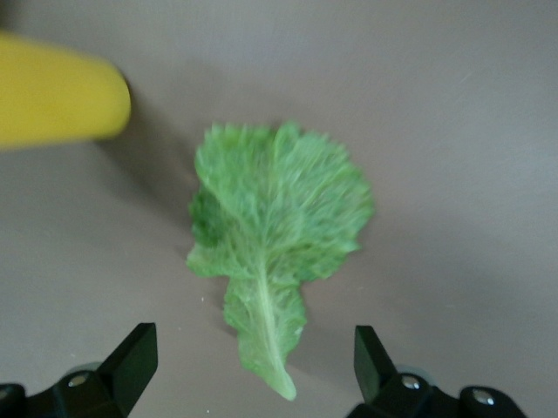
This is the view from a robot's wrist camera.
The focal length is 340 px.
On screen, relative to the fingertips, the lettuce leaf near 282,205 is higher.
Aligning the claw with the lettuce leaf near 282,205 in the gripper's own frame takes 1.2 centimeters right and 5.8 centimeters up.
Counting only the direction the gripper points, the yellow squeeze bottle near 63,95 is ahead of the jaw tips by 0.6 centimeters.
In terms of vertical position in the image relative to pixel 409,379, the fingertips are further up.
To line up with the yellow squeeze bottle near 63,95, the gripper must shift left.
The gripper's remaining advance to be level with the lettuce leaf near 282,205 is 4.7 centimeters.
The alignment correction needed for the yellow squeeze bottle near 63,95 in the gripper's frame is 9.1 centimeters left and 11.4 centimeters up.
